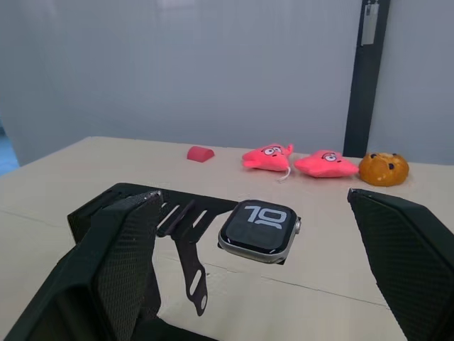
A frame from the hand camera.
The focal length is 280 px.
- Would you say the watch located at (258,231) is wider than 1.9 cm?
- yep
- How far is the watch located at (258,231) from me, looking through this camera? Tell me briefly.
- 13.9 cm, roughly.
